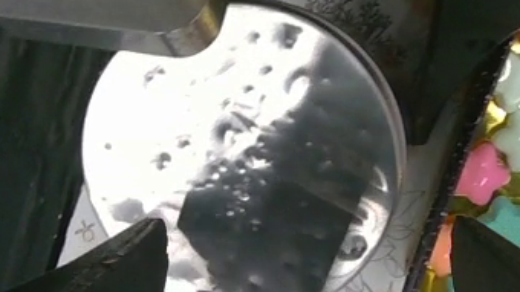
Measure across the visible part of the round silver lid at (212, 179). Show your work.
Physical span ≈ 8.4 cm
Endpoints: (104, 226), (395, 100)
Apparent span = sqrt((395 - 104)^2 + (226 - 100)^2) = 317 px
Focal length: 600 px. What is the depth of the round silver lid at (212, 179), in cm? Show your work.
Distance from the camera = focal length * physical span / apparent span = 600 * 8.4 / 317 = 15.9 cm
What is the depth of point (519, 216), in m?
0.225
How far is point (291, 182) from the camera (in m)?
0.153
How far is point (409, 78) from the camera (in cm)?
24.2
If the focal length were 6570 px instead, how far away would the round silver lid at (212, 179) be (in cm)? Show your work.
Distance from the camera = focal length * physical span / apparent span = 6570 * 8.4 / 317 = 174.1 cm
